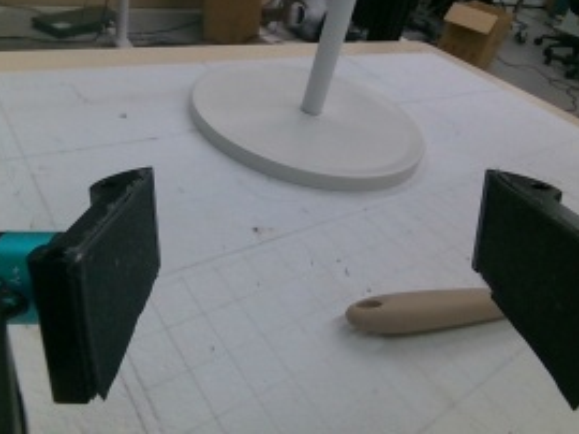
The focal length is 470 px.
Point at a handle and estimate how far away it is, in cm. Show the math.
Pixel: (419, 310)
Endpoints: (422, 290), (426, 331)
Size in pixels = sqrt((426 - 422)^2 + (331 - 290)^2) = 41 px
Actual size: about 2.0 cm
Depth = focal length * actual size / size in pixels = 470 * 2.0 / 41 = 22.9 cm
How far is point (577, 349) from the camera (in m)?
0.071
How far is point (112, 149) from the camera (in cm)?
32.6
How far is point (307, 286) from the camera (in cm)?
25.6
